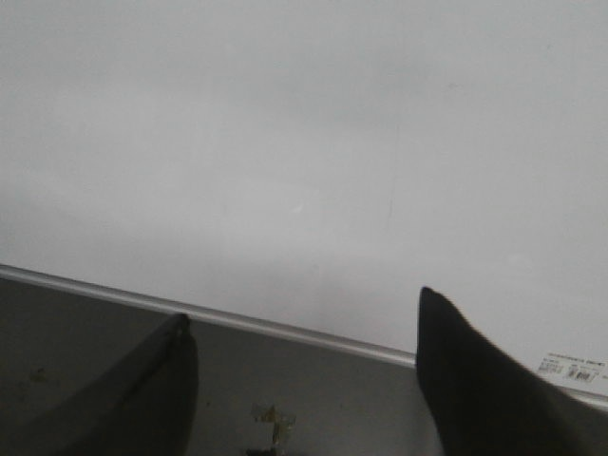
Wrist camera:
The nearer to the camera, of point (x=565, y=75) and the barcode label @ (x=572, y=369), is point (x=565, y=75).
The z-distance from the camera to point (x=348, y=386) is 106.9 centimeters.
Seen from the camera, point (x=17, y=168) lies at a depth of 38.8 centimeters.
Straight-line distance, the barcode label @ (x=572, y=369) to point (x=348, y=386): 72.5 centimeters.
Between point (x=375, y=395) and point (x=301, y=283), the one that comes first in depth is point (x=301, y=283).
Comparing how far point (x=463, y=208) and point (x=513, y=107) are from the camera, the farther is point (x=463, y=208).
The direct distance between point (x=565, y=75) and point (x=513, y=107) works out to 3.2 centimeters.
